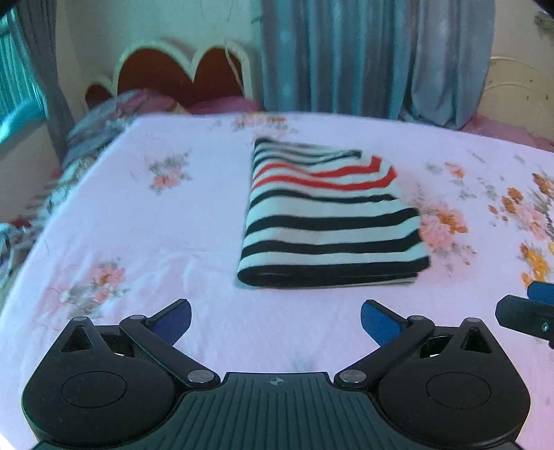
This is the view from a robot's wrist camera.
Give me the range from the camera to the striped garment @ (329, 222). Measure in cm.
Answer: Somewhere near 29.6 centimeters.
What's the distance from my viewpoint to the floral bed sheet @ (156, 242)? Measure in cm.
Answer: The depth is 32.6 centimeters.
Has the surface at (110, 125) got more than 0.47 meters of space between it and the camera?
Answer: yes
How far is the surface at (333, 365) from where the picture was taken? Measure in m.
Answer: Estimated at 0.221 meters.
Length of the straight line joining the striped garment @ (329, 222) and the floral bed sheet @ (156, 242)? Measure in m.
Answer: I get 0.229 meters.
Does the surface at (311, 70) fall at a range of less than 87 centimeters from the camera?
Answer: no
